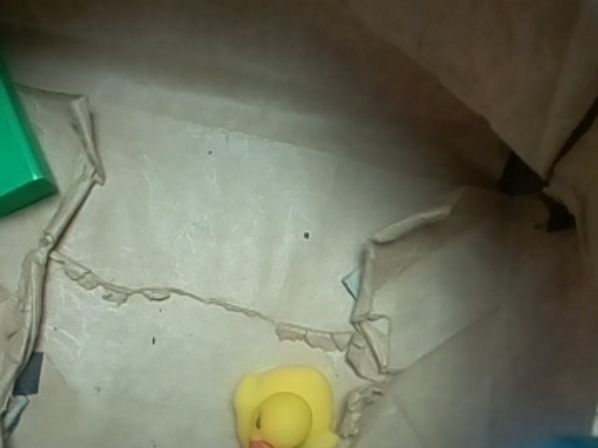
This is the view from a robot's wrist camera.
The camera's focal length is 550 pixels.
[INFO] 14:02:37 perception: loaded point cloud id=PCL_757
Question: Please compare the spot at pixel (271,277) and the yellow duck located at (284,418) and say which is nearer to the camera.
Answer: yellow duck located at (284,418)

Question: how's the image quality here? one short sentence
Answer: It's a bit soft and grainy, with dark shadows toward the top and right.

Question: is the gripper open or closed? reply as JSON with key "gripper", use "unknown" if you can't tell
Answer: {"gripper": "unknown"}

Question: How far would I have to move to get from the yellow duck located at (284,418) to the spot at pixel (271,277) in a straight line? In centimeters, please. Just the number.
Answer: 5.2

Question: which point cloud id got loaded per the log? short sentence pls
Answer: The loaded point cloud id is PCL_757.

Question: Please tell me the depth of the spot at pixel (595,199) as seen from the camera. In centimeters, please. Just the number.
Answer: 13.2

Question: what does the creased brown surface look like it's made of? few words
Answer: brown paper, like a paper bag

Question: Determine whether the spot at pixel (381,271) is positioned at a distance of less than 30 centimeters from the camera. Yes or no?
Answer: yes

